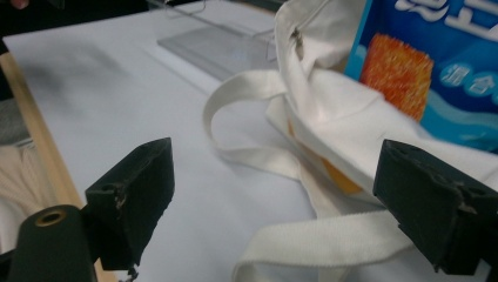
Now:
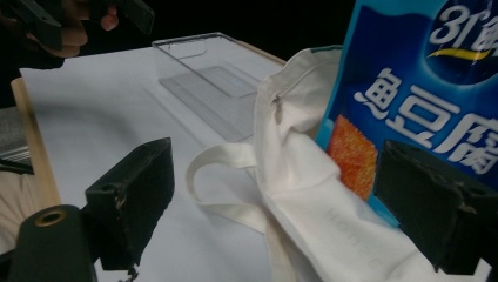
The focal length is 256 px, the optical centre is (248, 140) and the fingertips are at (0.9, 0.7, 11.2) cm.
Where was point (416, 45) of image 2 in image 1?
out of view
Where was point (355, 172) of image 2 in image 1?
[401, 95]
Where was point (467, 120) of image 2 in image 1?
out of view
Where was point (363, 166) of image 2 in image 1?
[412, 85]
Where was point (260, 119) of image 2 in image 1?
[281, 49]
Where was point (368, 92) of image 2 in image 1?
out of view
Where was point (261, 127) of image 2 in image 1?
[283, 59]
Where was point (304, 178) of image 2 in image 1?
[340, 108]
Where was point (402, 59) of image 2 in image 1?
out of view
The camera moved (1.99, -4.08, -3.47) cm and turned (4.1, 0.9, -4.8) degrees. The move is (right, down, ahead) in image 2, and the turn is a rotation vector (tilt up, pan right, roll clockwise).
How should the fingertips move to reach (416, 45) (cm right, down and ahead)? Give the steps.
Match in image 1: out of view, so can't triangulate
Depth ≈ 19.1 cm
Right of the camera ≈ 12.7 cm
Down from the camera ≈ -7.2 cm
Offset = (right, down, depth) - fingertips = (12.7, -7.2, 19.1) - (0.9, 0.7, 11.2) = (11.8, -7.9, 7.9) cm
If I closed now, would that point be between the fingertips? no
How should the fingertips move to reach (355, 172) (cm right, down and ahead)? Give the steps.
Match in image 1: (401, 95)
Lens distortion: small
With the camera's turn undone = (401, 95) rotated by (-4.1, -0.9, 4.8) degrees = (397, 127)
Parallax in y = 127 - 172 = -45 px
Pixels from centre = 127 - 140 = -13 px
Depth = (focal length × move down - pixels from centre × move ahead) / parallax = (256 × (-4.08) - (-13) × (-3.47)) / (-45) = (-1044.48 - 45.11) / (-45) = -1089.59 / (-45) = 24.2 cm
Right of the camera = (x - centre x) × depth / focal length = (355 - 248) × 24.2 / 256 = 10.1 cm
Down from the camera = (y - centre y) × depth / focal length = (172 - 140) × 24.2 / 256 = 3.0 cm
Offset = (right, down, depth) - fingertips = (10.1, 3.0, 24.2) - (0.9, 0.7, 11.2) = (9.2, 2.3, 13.0) cm
If I closed now, would that point be between the fingertips? no
